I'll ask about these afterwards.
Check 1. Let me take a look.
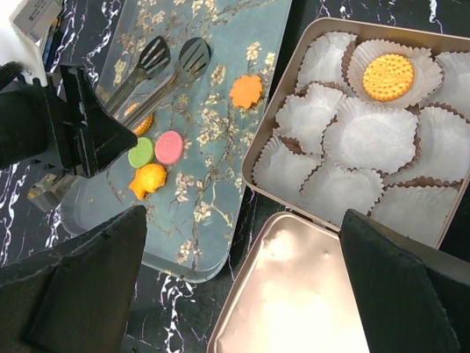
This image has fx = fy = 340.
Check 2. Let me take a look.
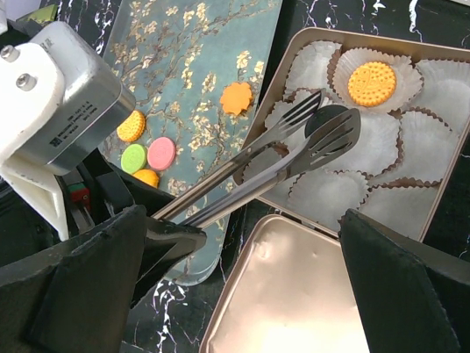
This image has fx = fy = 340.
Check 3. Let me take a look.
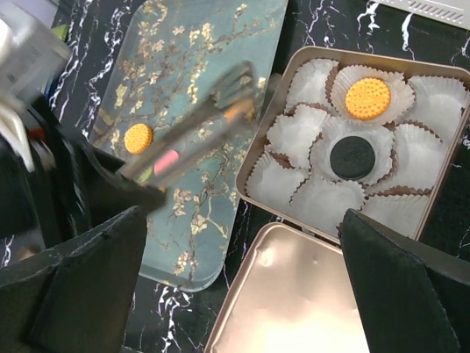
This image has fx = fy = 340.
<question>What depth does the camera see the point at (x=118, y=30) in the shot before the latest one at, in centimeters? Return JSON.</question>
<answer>{"answer_cm": 57.9}</answer>
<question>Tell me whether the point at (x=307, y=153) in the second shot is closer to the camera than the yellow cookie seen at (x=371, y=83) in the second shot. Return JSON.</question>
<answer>{"answer": true}</answer>
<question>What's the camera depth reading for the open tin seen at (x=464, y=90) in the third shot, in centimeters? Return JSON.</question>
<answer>{"answer_cm": 30.0}</answer>
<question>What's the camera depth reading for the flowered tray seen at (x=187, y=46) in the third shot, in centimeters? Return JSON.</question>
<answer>{"answer_cm": 54.1}</answer>
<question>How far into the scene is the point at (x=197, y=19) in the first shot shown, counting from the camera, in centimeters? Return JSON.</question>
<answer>{"answer_cm": 48.9}</answer>
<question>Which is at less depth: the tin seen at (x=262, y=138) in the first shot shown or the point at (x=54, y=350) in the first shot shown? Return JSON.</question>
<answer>{"answer": "point at (x=54, y=350) in the first shot shown"}</answer>
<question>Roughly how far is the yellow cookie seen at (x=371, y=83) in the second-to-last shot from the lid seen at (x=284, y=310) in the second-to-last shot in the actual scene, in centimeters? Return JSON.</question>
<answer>{"answer_cm": 24.7}</answer>
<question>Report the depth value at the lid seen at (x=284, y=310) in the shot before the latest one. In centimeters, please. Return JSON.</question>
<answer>{"answer_cm": 34.7}</answer>
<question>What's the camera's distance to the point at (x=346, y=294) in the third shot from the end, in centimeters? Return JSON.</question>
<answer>{"answer_cm": 31.9}</answer>
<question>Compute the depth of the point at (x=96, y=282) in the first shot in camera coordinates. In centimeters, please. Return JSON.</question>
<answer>{"answer_cm": 10.2}</answer>
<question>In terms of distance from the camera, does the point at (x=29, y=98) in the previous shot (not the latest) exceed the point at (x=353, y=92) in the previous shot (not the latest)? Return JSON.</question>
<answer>{"answer": false}</answer>
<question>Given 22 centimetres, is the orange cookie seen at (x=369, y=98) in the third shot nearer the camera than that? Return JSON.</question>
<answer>{"answer": false}</answer>
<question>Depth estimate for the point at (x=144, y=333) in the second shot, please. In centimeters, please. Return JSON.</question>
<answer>{"answer_cm": 42.1}</answer>
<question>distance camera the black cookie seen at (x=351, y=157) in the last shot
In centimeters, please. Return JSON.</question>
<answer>{"answer_cm": 35.4}</answer>
